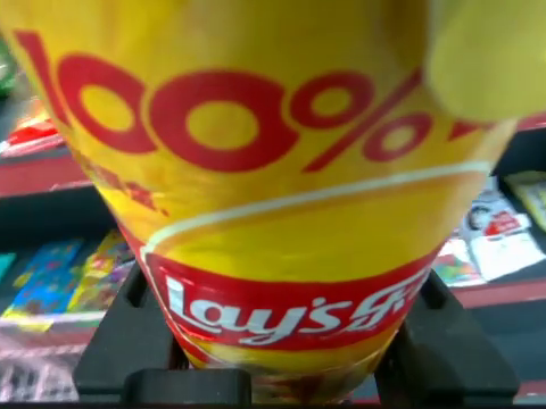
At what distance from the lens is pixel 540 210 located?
83.7 cm

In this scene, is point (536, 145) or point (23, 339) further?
point (536, 145)

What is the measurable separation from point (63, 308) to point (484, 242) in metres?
0.855

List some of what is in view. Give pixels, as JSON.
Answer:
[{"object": "glossy yellow canister", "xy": [267, 205]}]

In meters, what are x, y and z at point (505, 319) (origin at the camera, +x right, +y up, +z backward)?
(0.666, -0.333, -1.105)

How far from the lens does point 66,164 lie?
43.1 cm

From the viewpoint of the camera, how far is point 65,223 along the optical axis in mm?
872

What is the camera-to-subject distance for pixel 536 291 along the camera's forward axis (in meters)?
0.736

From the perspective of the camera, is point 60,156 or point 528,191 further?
point 528,191

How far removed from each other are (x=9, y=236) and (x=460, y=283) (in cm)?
103.6

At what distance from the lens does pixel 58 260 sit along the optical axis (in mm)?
812

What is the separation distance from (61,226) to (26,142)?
513mm

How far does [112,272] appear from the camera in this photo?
78.1cm

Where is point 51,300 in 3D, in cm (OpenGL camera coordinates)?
(-45.9, -20.0, -72.7)

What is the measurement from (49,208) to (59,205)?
0.030m

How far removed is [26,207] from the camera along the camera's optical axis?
0.828m

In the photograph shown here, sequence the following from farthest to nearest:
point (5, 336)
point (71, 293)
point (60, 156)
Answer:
1. point (71, 293)
2. point (5, 336)
3. point (60, 156)

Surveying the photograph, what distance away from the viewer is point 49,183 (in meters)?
0.438
